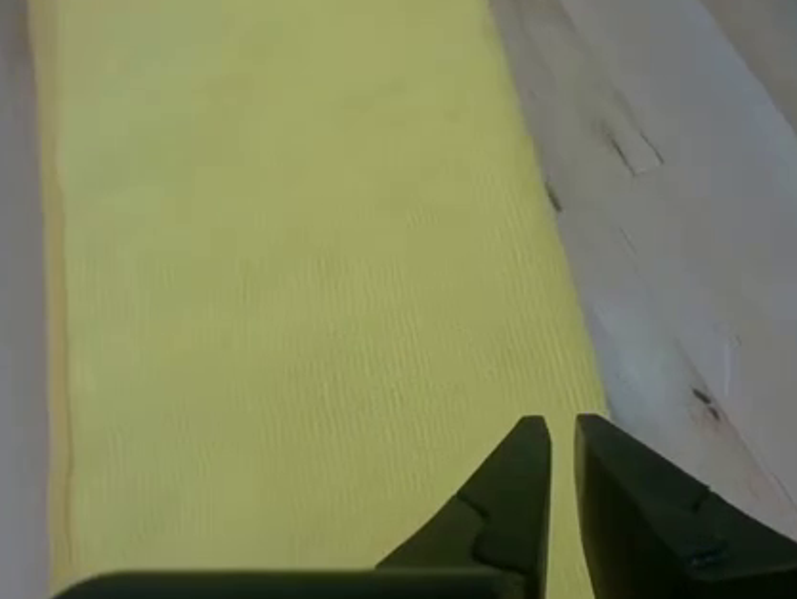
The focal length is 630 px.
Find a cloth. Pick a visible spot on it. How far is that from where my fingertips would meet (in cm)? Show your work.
Where the fingertips would meet: at (550, 436), depth ≈ 10.9 cm
Cloth: at (316, 318), depth ≈ 17.6 cm
Ahead = object depth - fingertip depth = 17.6 - 10.9 = 6.7 cm
Right of the fingertips ≈ -6.0 cm
Down from the fingertips ≈ -2.2 cm
Straight-line distance = √(ahead² + right² + down²) = √(6.7² + (-6.0)² + (-2.2)²) = 9.3 cm
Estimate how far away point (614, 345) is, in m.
0.176
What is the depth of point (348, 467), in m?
0.162
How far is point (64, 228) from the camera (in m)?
0.187
